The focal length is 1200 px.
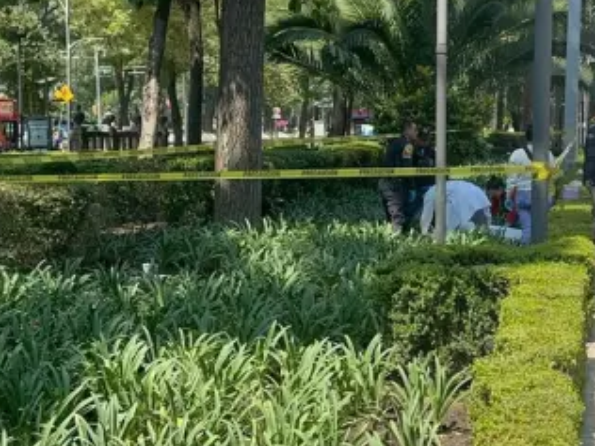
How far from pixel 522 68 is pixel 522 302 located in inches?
674

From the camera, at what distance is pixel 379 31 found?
20.9 metres

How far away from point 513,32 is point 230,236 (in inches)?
513

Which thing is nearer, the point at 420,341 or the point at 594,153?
the point at 420,341

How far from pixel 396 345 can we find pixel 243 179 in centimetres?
549

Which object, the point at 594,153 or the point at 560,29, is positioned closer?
the point at 594,153

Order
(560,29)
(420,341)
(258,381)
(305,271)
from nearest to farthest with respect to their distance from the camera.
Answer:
(258,381) < (420,341) < (305,271) < (560,29)

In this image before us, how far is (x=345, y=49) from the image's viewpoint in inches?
811

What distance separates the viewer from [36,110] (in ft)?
220

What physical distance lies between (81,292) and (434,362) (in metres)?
2.46

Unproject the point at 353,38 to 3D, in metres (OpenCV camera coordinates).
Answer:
(0.97, -3.23, 20.81)

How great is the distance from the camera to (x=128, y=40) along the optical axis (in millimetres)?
45805

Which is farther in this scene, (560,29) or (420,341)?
(560,29)

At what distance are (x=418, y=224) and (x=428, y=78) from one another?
6983 millimetres

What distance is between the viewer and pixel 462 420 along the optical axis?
6.00 metres

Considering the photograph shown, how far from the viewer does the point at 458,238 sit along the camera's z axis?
398 inches

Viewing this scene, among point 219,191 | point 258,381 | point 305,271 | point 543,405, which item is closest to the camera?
point 543,405

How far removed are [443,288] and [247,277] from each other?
1965mm

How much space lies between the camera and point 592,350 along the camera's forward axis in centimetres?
818

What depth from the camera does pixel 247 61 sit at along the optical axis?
1204cm

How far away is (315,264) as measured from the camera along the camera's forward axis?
359 inches

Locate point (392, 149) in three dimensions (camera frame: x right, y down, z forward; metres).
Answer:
(1.13, -0.87, 14.14)

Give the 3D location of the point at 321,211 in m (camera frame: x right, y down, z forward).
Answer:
(0.30, -0.15, 15.35)
